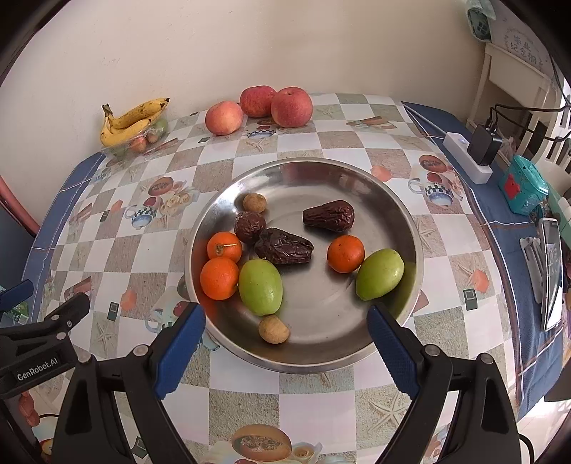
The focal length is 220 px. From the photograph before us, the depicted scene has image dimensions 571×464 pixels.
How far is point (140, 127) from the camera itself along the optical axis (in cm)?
36.0

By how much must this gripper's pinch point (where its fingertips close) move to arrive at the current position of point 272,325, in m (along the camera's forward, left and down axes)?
(0.046, 0.011, 0.031)

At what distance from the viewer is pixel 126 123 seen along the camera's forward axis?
36.6 cm

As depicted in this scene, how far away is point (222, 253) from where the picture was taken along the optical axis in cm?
20.7

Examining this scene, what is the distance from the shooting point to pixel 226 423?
146mm

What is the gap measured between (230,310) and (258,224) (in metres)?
0.090

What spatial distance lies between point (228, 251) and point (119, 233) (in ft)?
0.733

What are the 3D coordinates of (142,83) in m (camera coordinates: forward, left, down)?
(0.357, 0.367, -0.417)

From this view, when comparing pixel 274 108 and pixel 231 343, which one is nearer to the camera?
pixel 231 343

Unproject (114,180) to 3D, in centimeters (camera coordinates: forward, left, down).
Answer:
(35.8, 37.2, -14.3)

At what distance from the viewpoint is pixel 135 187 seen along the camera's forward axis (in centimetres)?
32.9

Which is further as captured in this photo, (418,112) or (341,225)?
(418,112)

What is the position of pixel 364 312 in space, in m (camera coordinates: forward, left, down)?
(0.191, -0.076, 0.063)

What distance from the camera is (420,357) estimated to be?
0.205 ft

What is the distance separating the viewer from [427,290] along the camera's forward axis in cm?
19.1

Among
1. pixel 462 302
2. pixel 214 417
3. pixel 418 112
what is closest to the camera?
pixel 214 417

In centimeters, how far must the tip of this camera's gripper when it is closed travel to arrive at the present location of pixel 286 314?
7.6

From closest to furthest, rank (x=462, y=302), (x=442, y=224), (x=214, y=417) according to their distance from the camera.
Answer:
(x=214, y=417) → (x=462, y=302) → (x=442, y=224)

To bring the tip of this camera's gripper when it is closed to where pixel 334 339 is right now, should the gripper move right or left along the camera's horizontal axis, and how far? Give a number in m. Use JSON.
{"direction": "right", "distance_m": 0.043}

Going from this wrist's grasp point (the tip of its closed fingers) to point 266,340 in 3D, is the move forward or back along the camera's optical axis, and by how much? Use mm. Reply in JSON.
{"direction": "forward", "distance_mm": 45}

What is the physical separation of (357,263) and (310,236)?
0.066 meters

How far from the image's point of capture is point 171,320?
203mm

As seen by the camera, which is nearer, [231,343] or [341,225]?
[231,343]

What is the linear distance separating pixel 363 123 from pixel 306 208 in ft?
0.817

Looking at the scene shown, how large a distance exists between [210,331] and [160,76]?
1.905ft

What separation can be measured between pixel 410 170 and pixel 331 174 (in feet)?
0.425

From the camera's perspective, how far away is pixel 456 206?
238mm
